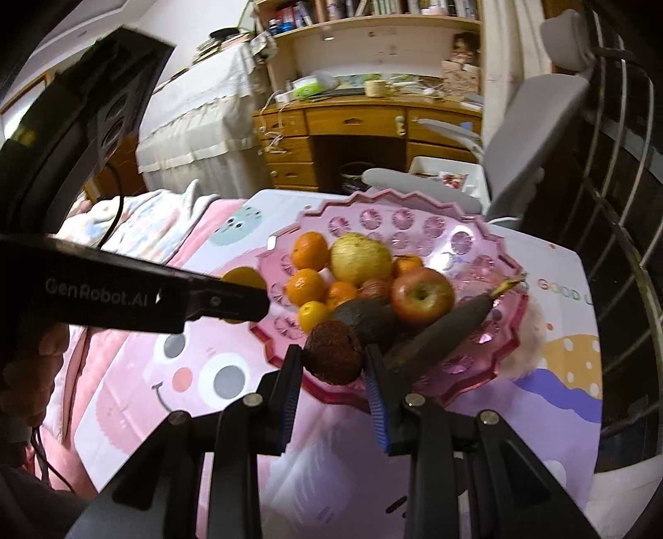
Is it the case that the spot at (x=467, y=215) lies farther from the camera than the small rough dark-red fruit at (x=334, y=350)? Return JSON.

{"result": true}

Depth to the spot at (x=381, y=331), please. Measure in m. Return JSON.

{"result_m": 0.195}

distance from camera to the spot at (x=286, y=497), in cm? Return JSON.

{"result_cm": 16.6}

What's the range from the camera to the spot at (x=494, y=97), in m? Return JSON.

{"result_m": 0.532}

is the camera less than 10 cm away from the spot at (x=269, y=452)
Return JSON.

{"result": true}

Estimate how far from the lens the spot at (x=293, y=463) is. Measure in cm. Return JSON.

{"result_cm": 18.9}

